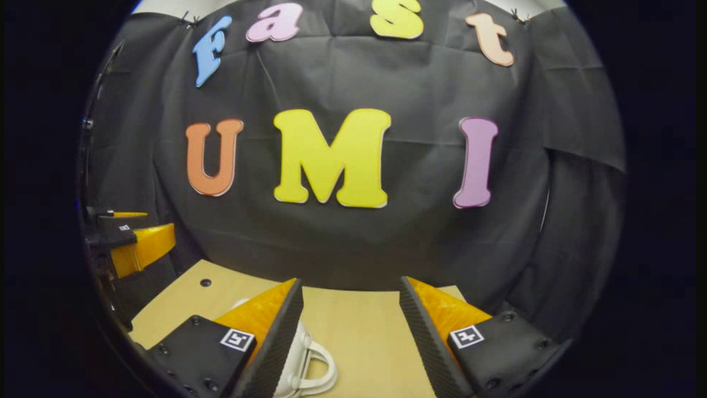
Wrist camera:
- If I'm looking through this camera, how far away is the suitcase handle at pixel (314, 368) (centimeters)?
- Roughly 43.3 cm from the viewpoint.
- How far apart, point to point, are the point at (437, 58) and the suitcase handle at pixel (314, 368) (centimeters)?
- About 106.3 cm, straight-line.
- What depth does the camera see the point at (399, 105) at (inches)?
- Close to 25.5 in.
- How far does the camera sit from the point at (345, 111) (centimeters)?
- Its depth is about 66.5 cm.
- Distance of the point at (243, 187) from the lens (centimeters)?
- About 76.1 cm from the camera.
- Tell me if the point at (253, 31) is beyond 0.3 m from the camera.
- Yes.
